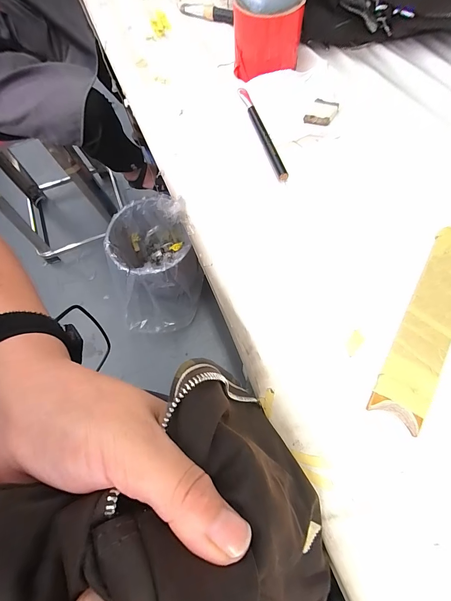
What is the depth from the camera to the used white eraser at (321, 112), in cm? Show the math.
Opposite edges: (305, 114), (337, 114)
Physical span across the view: about 3.5 cm
Apparent span = 337 - 305 = 32 px
Focal length: about 290 px
Depth = focal length * physical span / apparent span = 290 * 3.5 / 32 = 31.7 cm
